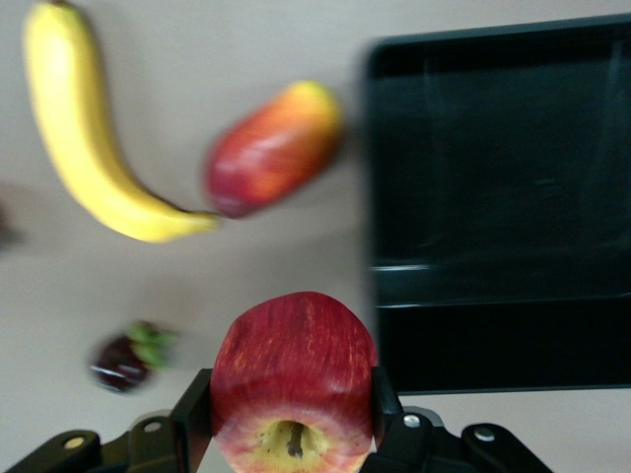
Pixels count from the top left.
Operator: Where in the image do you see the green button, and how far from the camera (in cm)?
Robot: I can't find the green button in this picture.
Operator: Locate an apple and estimate the distance from the camera (cm).
Robot: 294,384, 12.8 cm
Operator: Which of these two is further from the camera: the spot at pixel 158,216, the spot at pixel 335,391?
Robot: the spot at pixel 158,216
Operator: For this image, determine the depth of the spot at pixel 6,299. Measure in cm.
Robot: 38.9 cm
